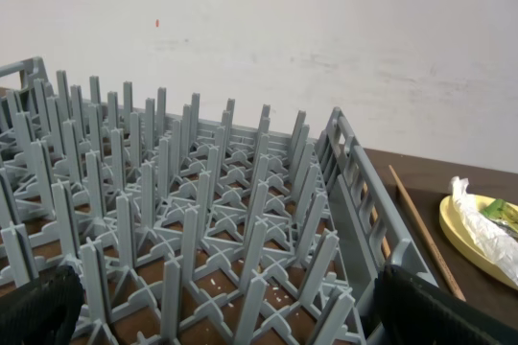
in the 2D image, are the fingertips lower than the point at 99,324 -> No.
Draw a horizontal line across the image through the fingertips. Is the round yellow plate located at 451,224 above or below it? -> The round yellow plate located at 451,224 appears above the fingertips in the image.
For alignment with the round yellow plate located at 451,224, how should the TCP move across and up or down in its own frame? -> It's 28.3 cm to the right and 15.5 cm down in the gripper's frame.
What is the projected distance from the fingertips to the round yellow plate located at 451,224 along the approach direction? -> Looks like 24.7 cm.
